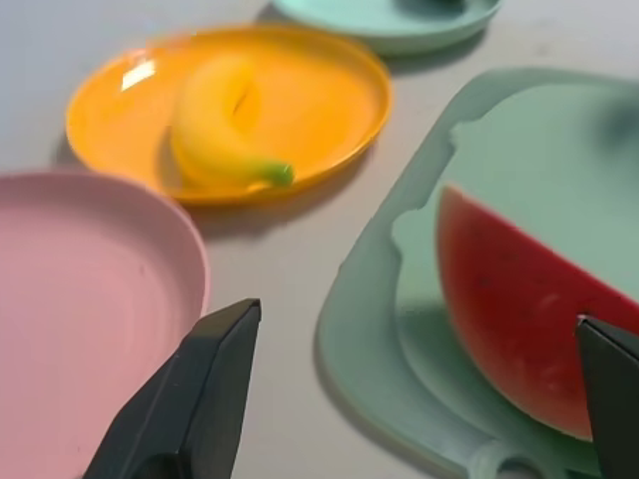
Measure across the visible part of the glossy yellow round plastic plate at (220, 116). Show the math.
Real span ≈ 20.0 cm
Opposite edges: (67, 128), (391, 103)
Span in pixels = √((391 - 67)² + (128 - 103)²) = 325 px
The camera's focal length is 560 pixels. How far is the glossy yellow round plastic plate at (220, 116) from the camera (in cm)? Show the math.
Distance = focal length · real span / span in pixels = 560 · 20.0 / 325 = 34.5 cm
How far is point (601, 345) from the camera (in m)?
0.114
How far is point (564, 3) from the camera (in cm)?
50.4
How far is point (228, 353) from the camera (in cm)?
10.3
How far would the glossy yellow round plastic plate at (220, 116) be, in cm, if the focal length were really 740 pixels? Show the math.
Distance = focal length · real span / span in pixels = 740 · 20.0 / 325 = 45.5 cm
